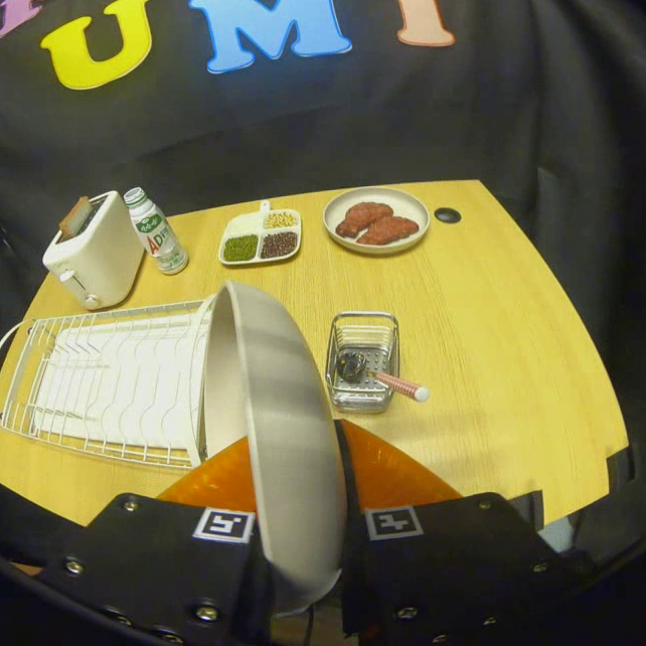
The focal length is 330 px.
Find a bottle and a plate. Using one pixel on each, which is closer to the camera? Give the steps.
Bottle: at (154, 229), depth ≈ 51.7 cm
Plate: at (405, 204), depth ≈ 63.4 cm
Compare the depths: 51.7 < 63.4
Closer to the camera: bottle
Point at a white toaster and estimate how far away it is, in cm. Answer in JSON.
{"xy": [91, 260], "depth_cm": 47.2}
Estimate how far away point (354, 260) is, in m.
0.573
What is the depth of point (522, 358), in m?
0.387
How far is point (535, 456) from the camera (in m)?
0.288
